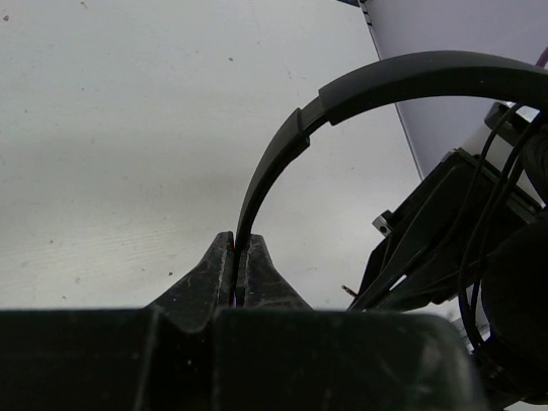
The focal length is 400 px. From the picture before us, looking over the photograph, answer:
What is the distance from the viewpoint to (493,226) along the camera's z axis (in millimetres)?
231

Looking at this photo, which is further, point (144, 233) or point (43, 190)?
point (144, 233)

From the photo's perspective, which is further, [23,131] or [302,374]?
[23,131]

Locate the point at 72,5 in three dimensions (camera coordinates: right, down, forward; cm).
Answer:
(-24.0, -23.8, 45.4)

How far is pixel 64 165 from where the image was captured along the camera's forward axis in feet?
1.32

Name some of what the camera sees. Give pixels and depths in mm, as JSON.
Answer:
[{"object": "padded earcup", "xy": [538, 296], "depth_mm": 169}, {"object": "thin headband", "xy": [275, 169], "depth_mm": 113}]

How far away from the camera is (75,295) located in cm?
37.6

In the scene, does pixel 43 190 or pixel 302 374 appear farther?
pixel 43 190

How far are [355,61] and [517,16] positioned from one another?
28.2 cm

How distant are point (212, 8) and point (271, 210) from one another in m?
0.32

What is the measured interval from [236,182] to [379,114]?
1.260ft

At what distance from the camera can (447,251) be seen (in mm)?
247

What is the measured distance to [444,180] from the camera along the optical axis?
0.25 meters

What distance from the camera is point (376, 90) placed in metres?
0.10

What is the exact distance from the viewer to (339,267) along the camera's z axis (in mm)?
598

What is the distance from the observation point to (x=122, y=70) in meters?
0.47

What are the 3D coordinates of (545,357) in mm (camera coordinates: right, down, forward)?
(108, 61, 163)

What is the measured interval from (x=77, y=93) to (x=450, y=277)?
1.348ft
